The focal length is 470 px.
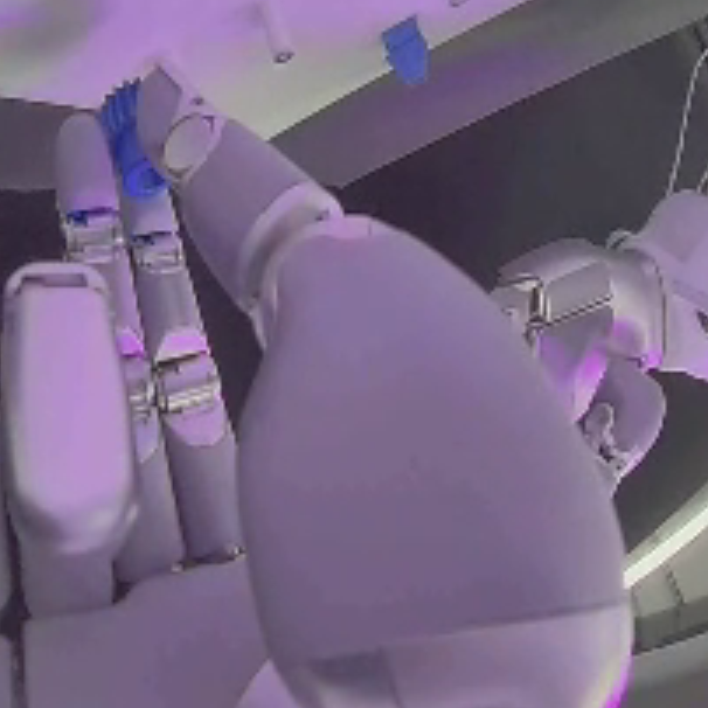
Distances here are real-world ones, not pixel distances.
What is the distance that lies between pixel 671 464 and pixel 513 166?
0.96m

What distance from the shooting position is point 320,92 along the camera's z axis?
0.924 feet

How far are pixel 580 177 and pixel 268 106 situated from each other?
1.950 feet

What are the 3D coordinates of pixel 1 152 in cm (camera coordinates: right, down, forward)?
(-15.3, -6.9, 16.1)

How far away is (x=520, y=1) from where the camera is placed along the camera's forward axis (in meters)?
0.25

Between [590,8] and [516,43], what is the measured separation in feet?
0.21

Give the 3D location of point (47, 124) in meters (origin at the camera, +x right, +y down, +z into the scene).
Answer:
(-0.127, -0.076, 0.160)

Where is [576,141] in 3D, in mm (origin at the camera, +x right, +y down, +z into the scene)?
(351, -248, 666)

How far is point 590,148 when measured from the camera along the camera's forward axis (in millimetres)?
666

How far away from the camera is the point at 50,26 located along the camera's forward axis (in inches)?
4.15

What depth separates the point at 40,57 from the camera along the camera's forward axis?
0.381ft

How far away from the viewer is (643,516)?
1.25 m

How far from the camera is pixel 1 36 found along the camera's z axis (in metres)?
0.10

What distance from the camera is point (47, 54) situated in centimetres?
11.6

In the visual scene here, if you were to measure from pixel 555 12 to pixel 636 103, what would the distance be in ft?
1.49

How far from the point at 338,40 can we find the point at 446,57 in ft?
0.42

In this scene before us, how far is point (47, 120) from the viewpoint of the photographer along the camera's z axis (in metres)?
0.16

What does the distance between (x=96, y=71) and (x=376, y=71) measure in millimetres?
189
